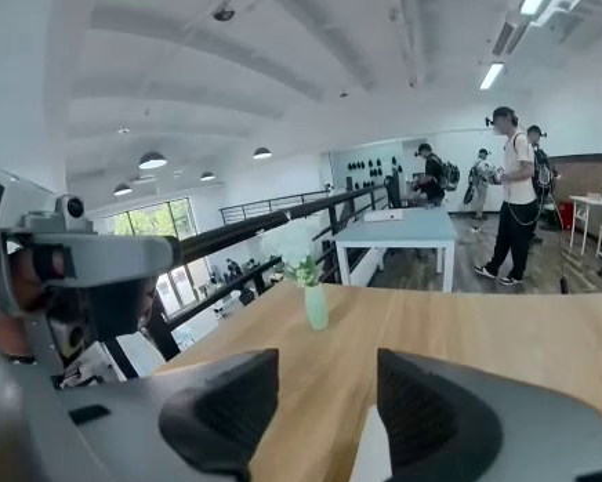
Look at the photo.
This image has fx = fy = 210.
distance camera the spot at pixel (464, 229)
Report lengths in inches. It's 126.6 inches away.
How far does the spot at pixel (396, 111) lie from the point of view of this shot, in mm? The spot at pixel (396, 111) sits about 4618 millimeters away.
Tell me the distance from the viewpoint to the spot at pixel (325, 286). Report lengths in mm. The camera is 752 millimeters from the spot at pixel (325, 286).
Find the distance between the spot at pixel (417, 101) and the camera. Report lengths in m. Estimated at 4.238 meters.
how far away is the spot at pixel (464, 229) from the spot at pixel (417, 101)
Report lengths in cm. About 353.1 centimeters.
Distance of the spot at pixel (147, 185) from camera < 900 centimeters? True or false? True.
